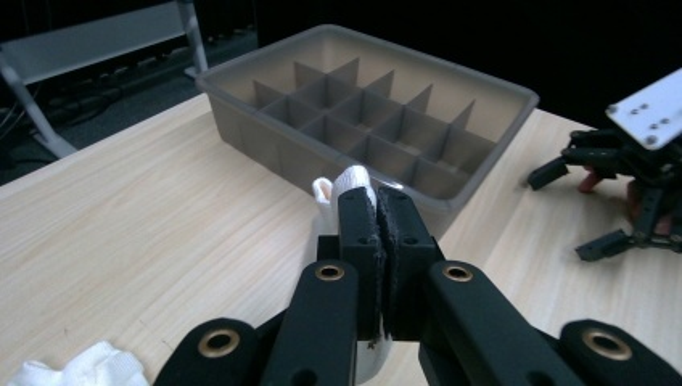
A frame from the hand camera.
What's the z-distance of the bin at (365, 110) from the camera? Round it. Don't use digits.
seventeen inches
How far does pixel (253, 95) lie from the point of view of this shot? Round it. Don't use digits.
seventeen inches
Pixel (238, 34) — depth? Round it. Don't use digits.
eighty-nine inches
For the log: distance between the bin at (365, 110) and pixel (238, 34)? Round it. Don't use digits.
eighty-four inches
